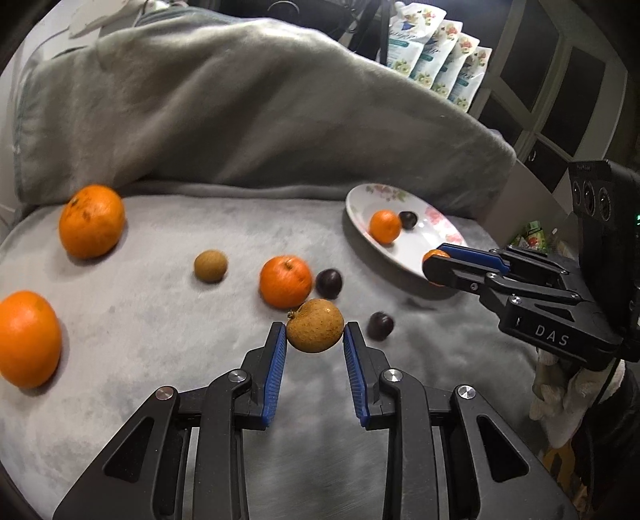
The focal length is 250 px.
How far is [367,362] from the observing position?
0.086 metres

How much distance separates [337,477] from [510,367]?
227 millimetres

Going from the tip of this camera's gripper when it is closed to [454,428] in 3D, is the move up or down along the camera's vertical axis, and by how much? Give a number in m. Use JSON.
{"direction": "down", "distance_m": 0.017}

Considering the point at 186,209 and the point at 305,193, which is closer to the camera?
the point at 186,209

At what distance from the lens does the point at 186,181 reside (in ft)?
0.832

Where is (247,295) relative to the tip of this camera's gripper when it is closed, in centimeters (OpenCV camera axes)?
(-5.3, -1.2, 5.7)

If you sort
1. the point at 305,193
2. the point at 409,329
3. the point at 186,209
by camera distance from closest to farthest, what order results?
1. the point at 409,329
2. the point at 186,209
3. the point at 305,193

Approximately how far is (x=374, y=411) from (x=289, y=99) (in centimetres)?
27.2

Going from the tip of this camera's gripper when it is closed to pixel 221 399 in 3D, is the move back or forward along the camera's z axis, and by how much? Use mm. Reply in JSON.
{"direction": "back", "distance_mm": 65}

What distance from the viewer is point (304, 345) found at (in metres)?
0.111

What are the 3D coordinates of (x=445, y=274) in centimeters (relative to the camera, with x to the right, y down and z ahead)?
(8.6, 0.5, 14.6)

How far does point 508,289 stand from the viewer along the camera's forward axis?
0.338ft

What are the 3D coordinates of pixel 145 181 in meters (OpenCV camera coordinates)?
(-0.198, -0.098, 0.224)

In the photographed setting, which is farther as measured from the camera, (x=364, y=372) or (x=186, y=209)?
(x=186, y=209)

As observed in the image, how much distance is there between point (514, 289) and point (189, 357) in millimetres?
201

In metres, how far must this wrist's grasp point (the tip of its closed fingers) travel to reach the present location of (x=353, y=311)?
0.083

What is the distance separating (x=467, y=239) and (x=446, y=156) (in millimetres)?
149

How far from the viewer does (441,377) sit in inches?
6.98

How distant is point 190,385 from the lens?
12.8 cm

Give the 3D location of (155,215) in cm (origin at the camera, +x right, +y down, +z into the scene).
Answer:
(-16.6, -5.2, 21.2)

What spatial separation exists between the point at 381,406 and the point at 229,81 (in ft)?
0.868

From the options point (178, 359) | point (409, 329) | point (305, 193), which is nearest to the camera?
point (178, 359)

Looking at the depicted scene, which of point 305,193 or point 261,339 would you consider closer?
point 261,339

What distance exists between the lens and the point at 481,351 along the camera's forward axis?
205mm

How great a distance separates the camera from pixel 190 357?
0.459ft

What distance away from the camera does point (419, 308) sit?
22.9cm

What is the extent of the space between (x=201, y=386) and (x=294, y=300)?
0.090 metres
